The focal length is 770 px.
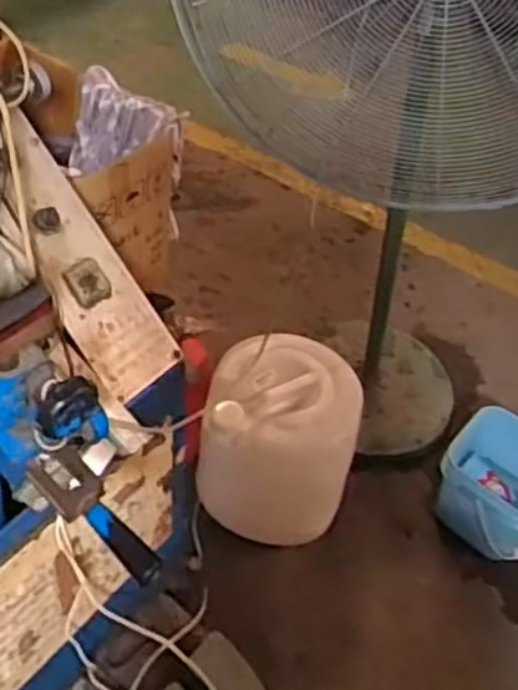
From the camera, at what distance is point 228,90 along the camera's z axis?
44.88 inches

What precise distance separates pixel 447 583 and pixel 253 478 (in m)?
0.46

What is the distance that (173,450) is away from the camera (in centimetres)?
124.8

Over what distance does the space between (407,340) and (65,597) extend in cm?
119.4

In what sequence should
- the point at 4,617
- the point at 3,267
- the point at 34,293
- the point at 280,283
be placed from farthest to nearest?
the point at 280,283, the point at 4,617, the point at 3,267, the point at 34,293

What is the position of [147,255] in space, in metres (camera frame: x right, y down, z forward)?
(-0.231, -0.187, 1.601)

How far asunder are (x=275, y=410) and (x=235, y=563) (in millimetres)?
335

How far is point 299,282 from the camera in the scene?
7.150ft

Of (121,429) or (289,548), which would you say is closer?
(121,429)

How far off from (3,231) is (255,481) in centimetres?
76.8

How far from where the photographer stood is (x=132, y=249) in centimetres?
152.5

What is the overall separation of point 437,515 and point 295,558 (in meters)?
0.33

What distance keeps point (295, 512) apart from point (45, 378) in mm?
1036

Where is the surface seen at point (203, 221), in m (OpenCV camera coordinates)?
(-0.173, -0.386, 2.381)

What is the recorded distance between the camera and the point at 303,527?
5.496 ft

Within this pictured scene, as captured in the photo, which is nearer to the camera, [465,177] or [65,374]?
[65,374]

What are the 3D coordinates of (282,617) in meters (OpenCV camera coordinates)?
(0.046, 0.525, 1.662)

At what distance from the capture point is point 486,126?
105.3 centimetres

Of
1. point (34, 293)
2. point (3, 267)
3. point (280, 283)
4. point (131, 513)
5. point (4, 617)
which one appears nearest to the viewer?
point (34, 293)

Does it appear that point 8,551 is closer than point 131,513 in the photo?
Yes

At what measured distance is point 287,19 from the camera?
3.437 ft

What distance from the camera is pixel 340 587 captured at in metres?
1.69

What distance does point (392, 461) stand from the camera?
1.81 meters
